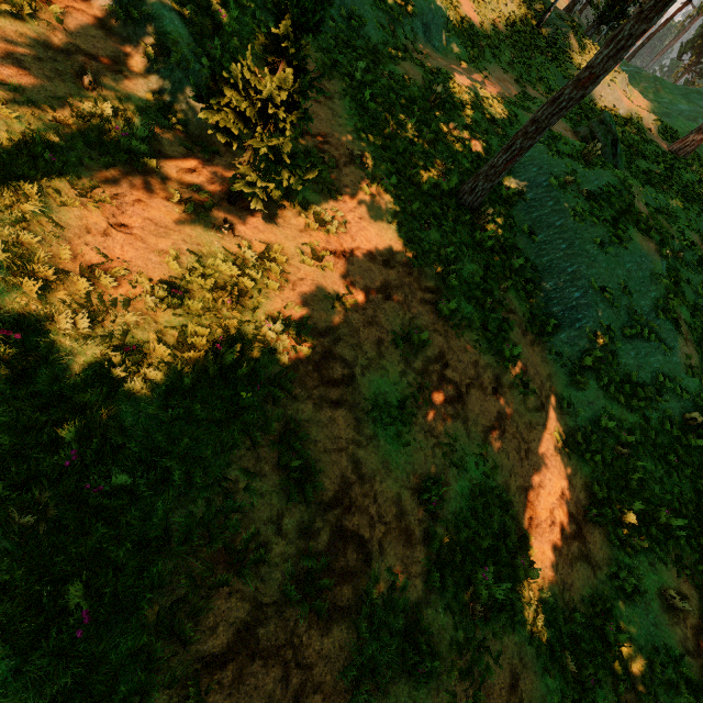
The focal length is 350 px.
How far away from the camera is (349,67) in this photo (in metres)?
11.4

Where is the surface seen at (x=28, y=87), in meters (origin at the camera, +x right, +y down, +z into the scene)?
(-4.89, -4.00, 5.32)

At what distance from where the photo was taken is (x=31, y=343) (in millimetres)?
4191

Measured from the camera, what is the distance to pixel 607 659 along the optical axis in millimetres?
7035

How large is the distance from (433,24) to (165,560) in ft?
68.2

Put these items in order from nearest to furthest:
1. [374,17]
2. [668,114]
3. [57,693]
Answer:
[57,693] → [374,17] → [668,114]

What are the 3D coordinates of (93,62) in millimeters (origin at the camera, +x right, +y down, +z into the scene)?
(-4597, -5166, 6273)

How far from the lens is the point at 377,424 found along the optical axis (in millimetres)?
6484

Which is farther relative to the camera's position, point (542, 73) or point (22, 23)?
point (542, 73)

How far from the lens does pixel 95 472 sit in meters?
3.98

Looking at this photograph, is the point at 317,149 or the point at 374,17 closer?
the point at 317,149

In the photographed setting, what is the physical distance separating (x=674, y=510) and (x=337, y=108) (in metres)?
14.8

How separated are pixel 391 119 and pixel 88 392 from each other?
1158cm

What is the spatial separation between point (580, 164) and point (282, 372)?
14936 mm

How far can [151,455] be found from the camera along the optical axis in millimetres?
4312

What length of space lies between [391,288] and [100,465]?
6555mm

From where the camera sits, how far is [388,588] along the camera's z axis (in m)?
5.36

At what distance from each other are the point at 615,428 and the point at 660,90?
44398 mm

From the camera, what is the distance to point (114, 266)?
16.8 feet

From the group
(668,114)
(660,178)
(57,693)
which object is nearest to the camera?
(57,693)

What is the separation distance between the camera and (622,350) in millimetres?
11148

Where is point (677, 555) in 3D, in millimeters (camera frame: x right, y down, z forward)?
(8057, 5041, 8695)

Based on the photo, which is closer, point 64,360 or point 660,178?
point 64,360
